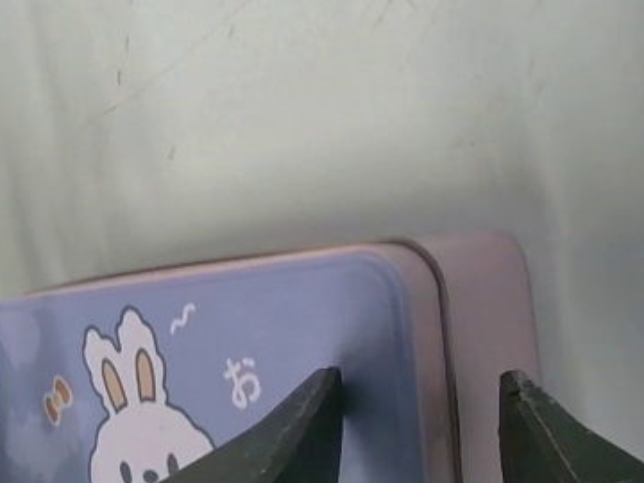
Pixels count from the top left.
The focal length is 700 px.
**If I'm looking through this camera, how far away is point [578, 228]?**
6.5 inches

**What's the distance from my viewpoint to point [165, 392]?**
7.6 inches

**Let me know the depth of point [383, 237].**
8.1 inches

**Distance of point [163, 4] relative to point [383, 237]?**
4.8 inches

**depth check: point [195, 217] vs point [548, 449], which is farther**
Point [195, 217]

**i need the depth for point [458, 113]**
7.3 inches

